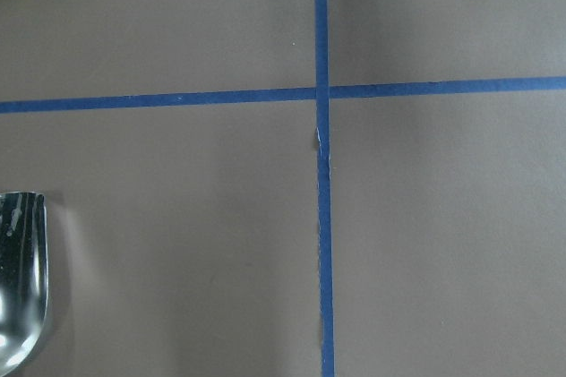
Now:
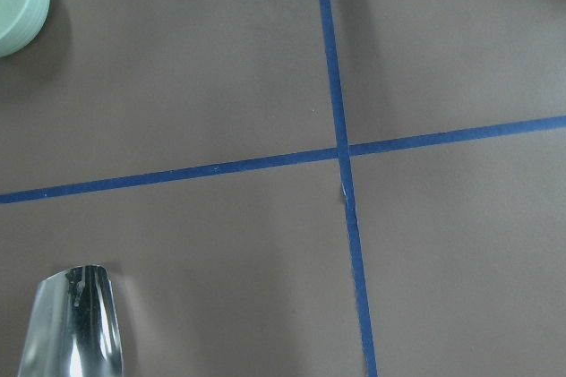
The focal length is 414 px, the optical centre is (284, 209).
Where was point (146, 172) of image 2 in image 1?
[102, 95]
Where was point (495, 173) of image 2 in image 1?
[487, 132]
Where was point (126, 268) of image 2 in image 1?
[69, 199]
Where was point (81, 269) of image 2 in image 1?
[18, 195]
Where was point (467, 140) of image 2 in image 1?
[459, 92]
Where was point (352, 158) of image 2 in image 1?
[331, 100]
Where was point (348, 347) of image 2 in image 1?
[305, 309]
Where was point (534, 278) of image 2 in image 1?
[518, 253]
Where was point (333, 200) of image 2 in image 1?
[305, 145]
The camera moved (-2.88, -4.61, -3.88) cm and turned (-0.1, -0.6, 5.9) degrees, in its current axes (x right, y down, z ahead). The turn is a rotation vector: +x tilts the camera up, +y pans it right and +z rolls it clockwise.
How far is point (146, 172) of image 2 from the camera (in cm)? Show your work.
Same point in image 1: (102, 95)
Lens distortion: small
With the camera's turn undone = (102, 95) rotated by (0.1, 0.6, -5.9) degrees = (96, 114)
Disparity in y = 114 − 172 = -58 px
Pixels from centre = 114 − 209 = -95 px
Depth = (focal length × move down − pixels from centre × move ahead) ÷ disparity = (414 × (-4.61) − (-95) × (-3.88)) ÷ (-58) = (-1908.54 − 368.6) ÷ (-58) = -2277.14 ÷ (-58) = 39.3 cm
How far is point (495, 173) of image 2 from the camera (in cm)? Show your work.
Same point in image 1: (487, 132)
Lens distortion: small
With the camera's turn undone = (487, 132) rotated by (0.1, 0.6, -5.9) degrees = (483, 110)
Disparity in y = 110 − 173 = -63 px
Pixels from centre = 110 − 209 = -99 px
Depth = (focal length × move down − pixels from centre × move ahead) ÷ disparity = (414 × (-4.61) − (-99) × (-3.88)) ÷ (-63) = (-1908.54 − 384.12) ÷ (-63) = -2292.66 ÷ (-63) = 36.4 cm
